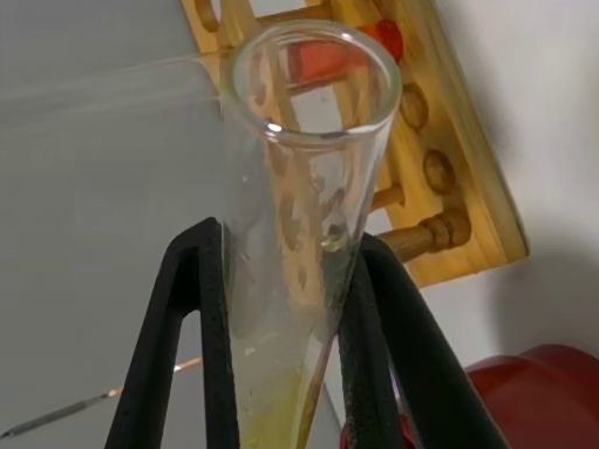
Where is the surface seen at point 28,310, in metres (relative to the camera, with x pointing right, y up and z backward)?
(-0.162, -0.051, -0.436)

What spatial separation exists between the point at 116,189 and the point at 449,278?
0.763 ft

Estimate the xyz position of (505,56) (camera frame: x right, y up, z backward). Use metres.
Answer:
(0.075, 0.061, -0.292)

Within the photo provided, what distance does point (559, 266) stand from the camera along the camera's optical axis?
29.8cm

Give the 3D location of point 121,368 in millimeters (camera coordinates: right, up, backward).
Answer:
(-110, -89, -452)

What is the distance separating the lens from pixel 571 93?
27.2cm

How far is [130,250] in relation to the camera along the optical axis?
469 mm

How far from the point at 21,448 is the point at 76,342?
0.227 ft

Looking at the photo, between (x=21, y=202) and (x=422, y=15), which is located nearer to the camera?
(x=422, y=15)

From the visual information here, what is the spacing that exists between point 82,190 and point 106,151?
0.030 metres

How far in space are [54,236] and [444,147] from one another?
251 millimetres

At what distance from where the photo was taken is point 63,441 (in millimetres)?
430

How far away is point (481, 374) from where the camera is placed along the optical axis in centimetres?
28.2

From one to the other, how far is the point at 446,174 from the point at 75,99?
259 mm

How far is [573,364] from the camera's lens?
0.289 meters

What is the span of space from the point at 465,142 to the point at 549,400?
10.3 cm

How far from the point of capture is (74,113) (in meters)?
0.471

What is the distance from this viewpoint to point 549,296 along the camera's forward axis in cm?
30.8

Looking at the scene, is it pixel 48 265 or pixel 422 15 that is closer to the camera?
pixel 422 15

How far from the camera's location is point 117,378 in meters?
0.449
